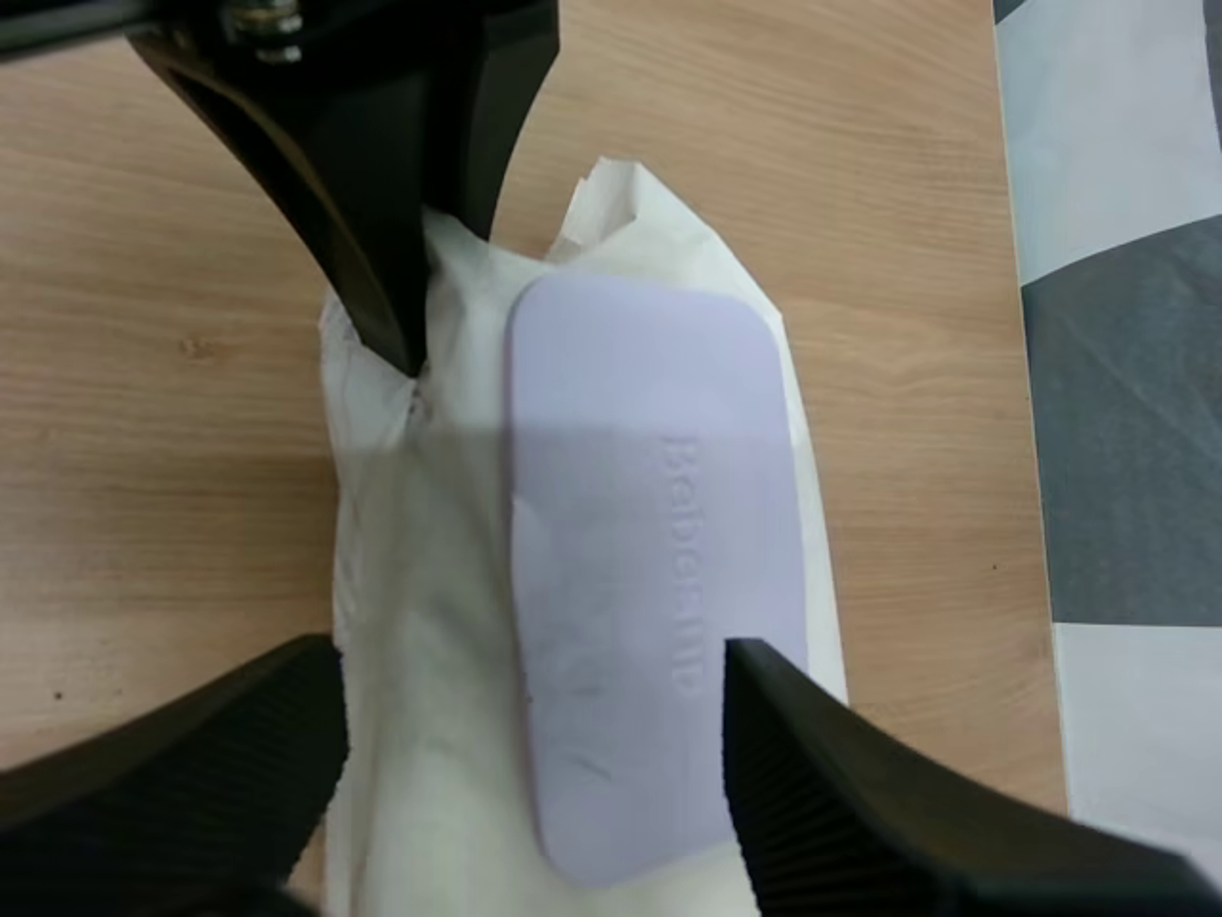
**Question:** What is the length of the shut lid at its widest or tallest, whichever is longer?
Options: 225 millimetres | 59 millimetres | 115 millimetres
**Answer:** 115 millimetres

